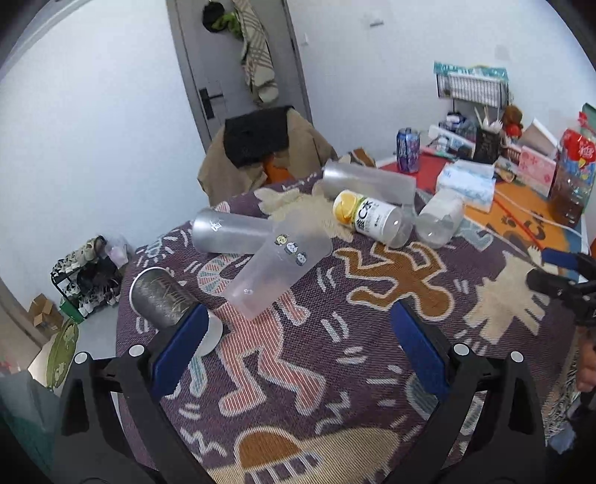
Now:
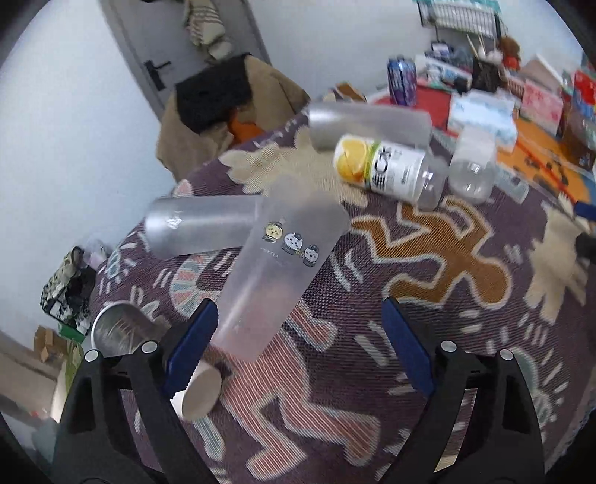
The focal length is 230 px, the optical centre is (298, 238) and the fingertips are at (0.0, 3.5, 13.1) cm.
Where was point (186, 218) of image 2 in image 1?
[224, 225]
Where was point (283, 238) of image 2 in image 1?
[286, 244]
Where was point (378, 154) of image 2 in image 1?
[363, 205]
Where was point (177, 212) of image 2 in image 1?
[219, 220]
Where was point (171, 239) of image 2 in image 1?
[211, 237]
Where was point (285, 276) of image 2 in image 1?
[282, 267]
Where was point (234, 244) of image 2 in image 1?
[253, 252]
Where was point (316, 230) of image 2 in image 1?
[309, 247]
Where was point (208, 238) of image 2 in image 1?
[236, 244]
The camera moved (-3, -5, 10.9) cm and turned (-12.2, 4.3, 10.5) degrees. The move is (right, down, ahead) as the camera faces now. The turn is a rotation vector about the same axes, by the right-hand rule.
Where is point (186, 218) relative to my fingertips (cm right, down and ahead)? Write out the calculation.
Same point in image 1: (224, 225)
Lens distortion: too large to triangulate
Depth ≈ 24.4 cm
Right of the camera ≈ -13.0 cm
Down from the camera ≈ -2.4 cm
Offset = (right, down, depth) - fingertips = (-13.0, -2.4, 24.4) - (0.0, 3.5, 13.1) = (-13.0, -5.9, 11.3) cm
Between the fingers? no
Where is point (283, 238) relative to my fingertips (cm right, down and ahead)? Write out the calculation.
Same point in image 1: (286, 244)
Lens distortion: small
With the camera's turn undone = (286, 244) rotated by (12.2, -4.3, -10.5) degrees = (265, 198)
Shift in y = 198 - 238 = -40 px
Pixels from centre = 198 - 238 = -40 px
Depth = (focal length × move down - pixels from centre × move ahead) / shift = (230 × (-5) - (-40) × 10.9) / (-40) = (-1150 - (-436)) / (-40) = -714 / (-40) = 17.9 cm
Right of the camera = (x - centre x) × depth / focal length = (283 - 298) × 17.9 / 230 = -1.2 cm
Down from the camera = (y - centre y) × depth / focal length = (238 - 238) × 17.9 / 230 = 0.0 cm
Offset = (right, down, depth) - fingertips = (-1.2, 0.0, 17.9) - (0.0, 3.5, 13.1) = (-1.2, -3.5, 4.8) cm
Between the fingers? no
